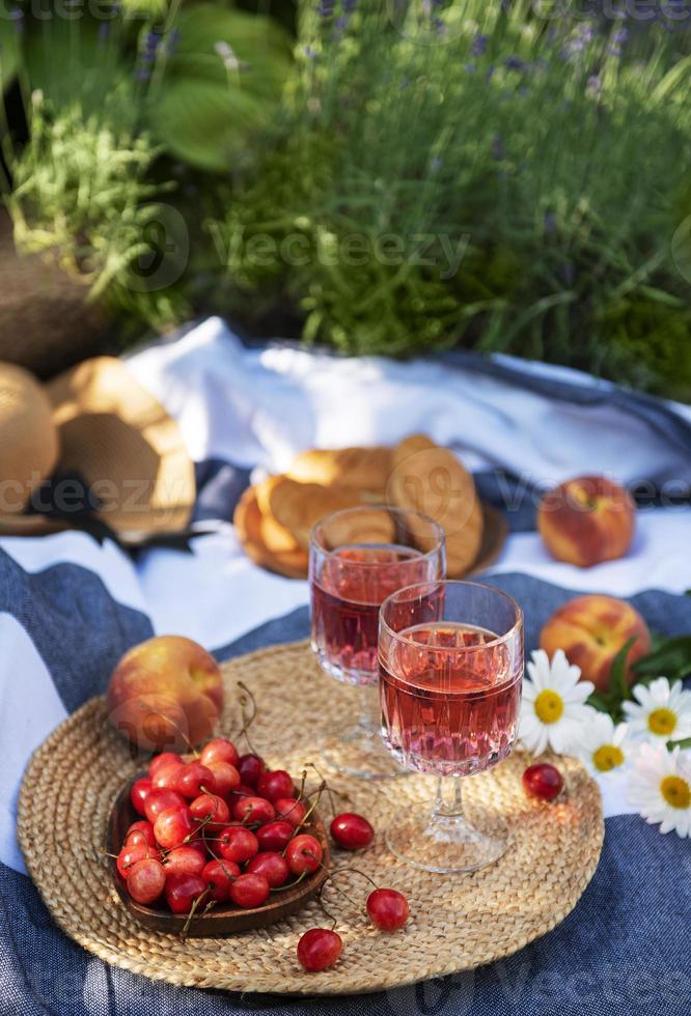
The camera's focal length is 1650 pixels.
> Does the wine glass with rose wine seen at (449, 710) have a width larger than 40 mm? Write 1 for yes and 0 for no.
1
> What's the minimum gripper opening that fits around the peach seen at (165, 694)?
About 70 mm.
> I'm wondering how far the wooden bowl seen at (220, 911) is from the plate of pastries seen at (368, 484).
About 516 mm.
